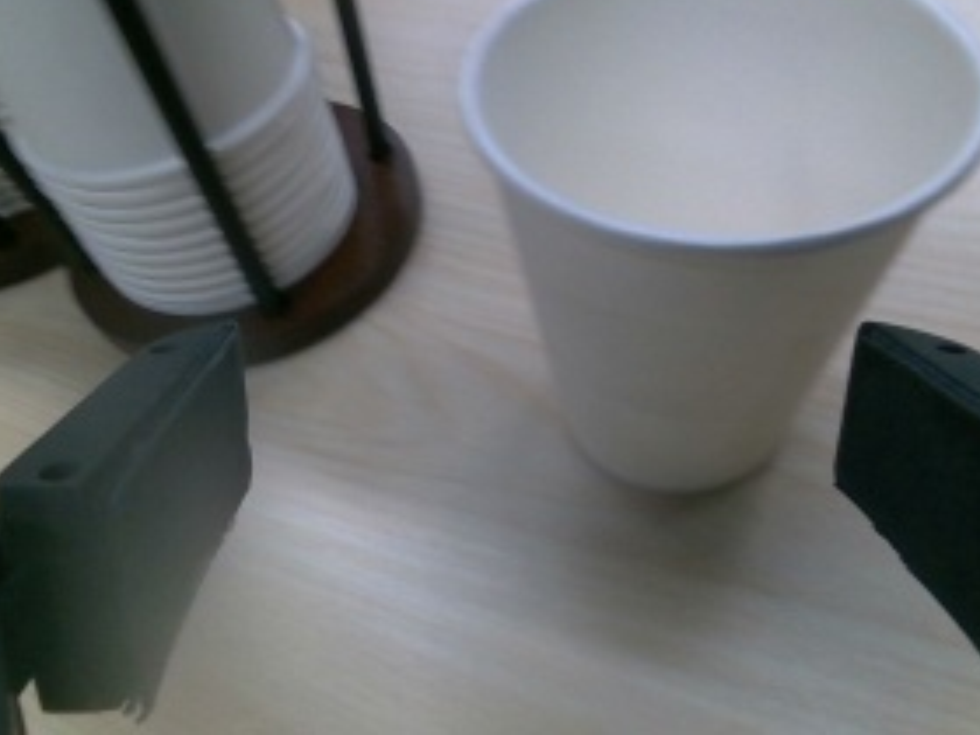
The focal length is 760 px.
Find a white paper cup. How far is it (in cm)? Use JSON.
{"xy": [729, 99], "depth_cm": 14.7}
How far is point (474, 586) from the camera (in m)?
0.16
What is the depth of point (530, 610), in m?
0.16
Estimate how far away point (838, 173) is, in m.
0.14
